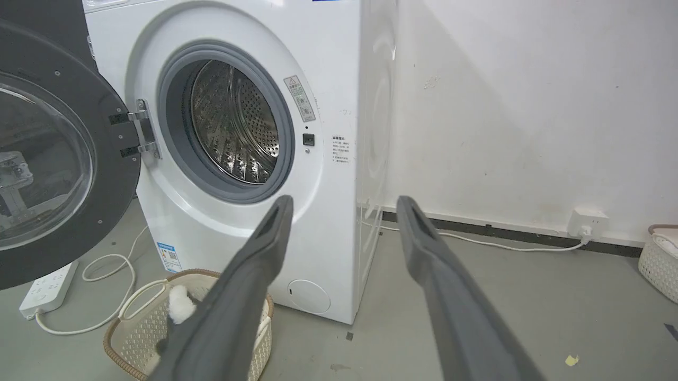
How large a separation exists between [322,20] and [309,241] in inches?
16.14

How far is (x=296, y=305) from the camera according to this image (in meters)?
0.668

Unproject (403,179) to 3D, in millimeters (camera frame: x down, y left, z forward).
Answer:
(-34, -257, 1010)

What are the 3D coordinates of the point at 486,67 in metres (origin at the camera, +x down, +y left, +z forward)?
(-0.368, -0.457, 0.785)

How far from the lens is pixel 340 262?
0.562 m

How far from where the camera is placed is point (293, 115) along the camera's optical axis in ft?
1.569

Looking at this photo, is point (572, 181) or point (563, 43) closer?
point (563, 43)

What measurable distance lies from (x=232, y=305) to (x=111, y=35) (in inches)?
28.57

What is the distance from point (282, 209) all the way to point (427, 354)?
667 mm

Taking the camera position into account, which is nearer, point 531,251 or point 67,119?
point 67,119

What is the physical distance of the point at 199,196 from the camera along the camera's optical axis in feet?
2.117

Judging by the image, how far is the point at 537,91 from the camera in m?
0.766

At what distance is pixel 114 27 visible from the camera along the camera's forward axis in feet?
1.673

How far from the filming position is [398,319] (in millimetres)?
684

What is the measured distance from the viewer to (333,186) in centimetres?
48.8

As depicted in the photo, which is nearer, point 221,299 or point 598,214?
point 221,299

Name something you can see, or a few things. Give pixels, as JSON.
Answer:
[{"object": "power strip", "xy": [47, 289]}]

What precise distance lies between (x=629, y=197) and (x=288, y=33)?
1.126m
